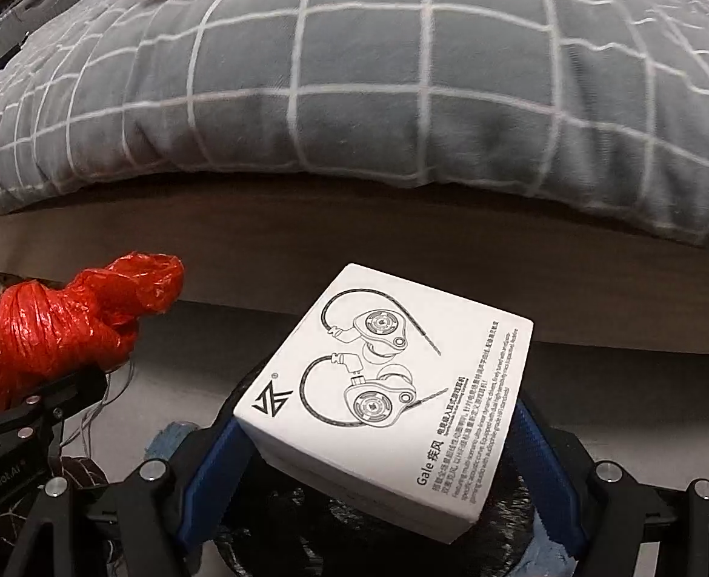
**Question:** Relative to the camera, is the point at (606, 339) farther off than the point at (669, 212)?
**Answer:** Yes.

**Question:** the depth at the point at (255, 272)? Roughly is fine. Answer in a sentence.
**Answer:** The distance from the camera to the point at (255, 272) comes out to 28 centimeters.

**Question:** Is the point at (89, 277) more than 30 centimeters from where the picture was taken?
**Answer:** No.

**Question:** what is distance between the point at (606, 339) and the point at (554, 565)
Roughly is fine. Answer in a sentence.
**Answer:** The straight-line distance between the point at (606, 339) and the point at (554, 565) is 33 centimeters.

